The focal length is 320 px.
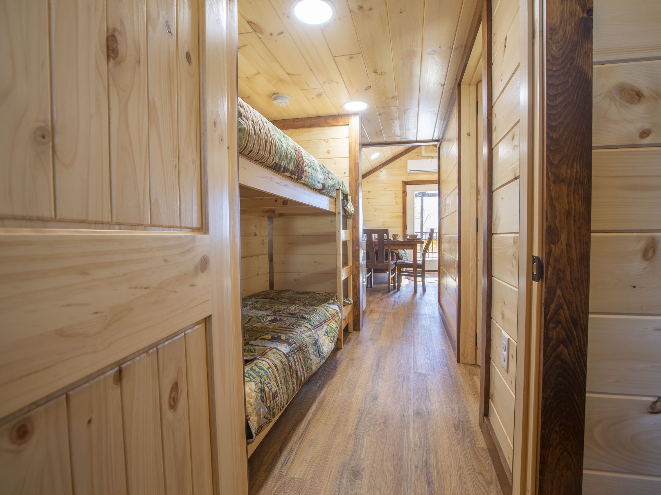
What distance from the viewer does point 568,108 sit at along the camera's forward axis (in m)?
0.70

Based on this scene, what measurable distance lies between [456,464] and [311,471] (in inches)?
22.5

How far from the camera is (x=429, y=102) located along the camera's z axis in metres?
2.59

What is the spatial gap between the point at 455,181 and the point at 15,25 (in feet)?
8.28

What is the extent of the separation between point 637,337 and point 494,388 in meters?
0.66

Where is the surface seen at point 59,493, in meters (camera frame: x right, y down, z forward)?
(-0.32, 0.29, 0.38)

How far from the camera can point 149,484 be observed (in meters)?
0.53

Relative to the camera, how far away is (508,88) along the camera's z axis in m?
1.07

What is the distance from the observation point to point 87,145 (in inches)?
16.8

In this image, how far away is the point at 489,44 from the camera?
51.5 inches

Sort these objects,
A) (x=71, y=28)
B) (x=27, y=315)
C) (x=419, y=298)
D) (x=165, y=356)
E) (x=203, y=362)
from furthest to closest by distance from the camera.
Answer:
(x=419, y=298), (x=203, y=362), (x=165, y=356), (x=71, y=28), (x=27, y=315)

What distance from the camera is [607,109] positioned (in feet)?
2.37

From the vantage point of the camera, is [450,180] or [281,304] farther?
[450,180]

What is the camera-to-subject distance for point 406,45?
5.94 ft

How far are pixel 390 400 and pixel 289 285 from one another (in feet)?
5.14

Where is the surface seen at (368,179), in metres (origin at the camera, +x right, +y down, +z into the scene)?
(0.84, -1.47, 6.85)

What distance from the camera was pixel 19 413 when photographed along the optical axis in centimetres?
34

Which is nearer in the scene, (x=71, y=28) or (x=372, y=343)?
(x=71, y=28)

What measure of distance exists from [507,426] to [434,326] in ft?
6.61

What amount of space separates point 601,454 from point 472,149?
1.84 meters

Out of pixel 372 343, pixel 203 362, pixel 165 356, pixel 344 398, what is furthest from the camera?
pixel 372 343

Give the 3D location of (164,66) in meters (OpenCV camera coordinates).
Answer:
(-0.30, -0.32, 0.57)
